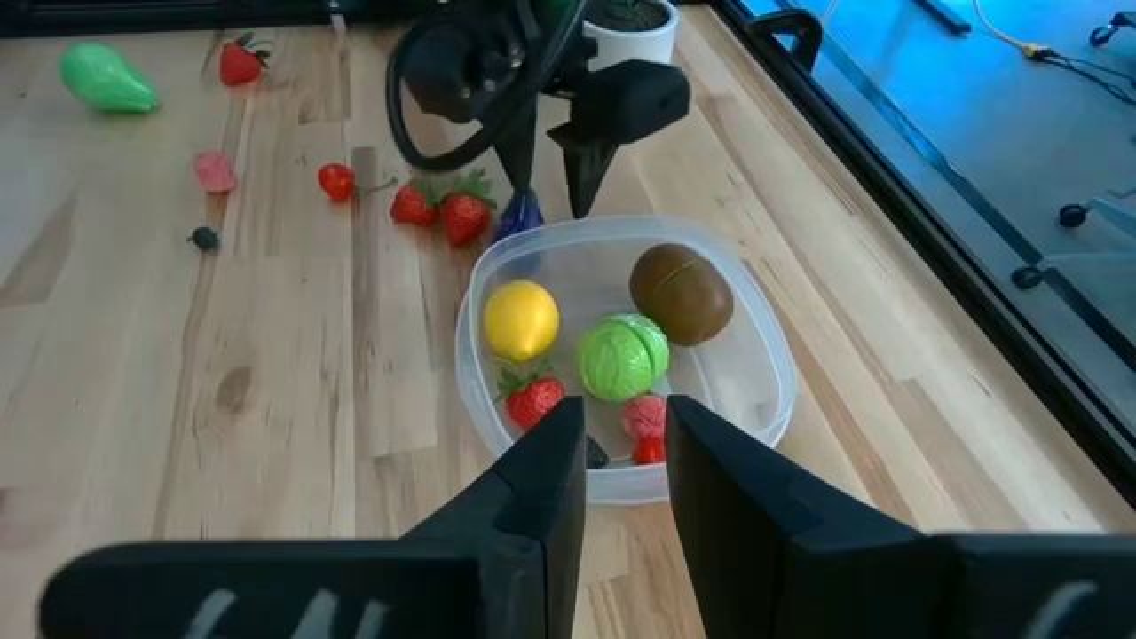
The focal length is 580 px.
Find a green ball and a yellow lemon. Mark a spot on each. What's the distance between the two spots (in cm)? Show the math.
Green ball: at (625, 352), depth ~ 30.6 cm
Yellow lemon: at (522, 316), depth ~ 31.1 cm
Gap in the image plane ~ 5.8 cm
Depth gap = 31.1 - 30.6 = 0.5 cm
Total distance = sqrt(gap in the image plane**2 + depth gap**2) = sqrt(5.8**2 + 0.5**2) = 5.8 cm
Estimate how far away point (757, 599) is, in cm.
6.5
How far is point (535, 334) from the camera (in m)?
0.311
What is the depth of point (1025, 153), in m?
2.273
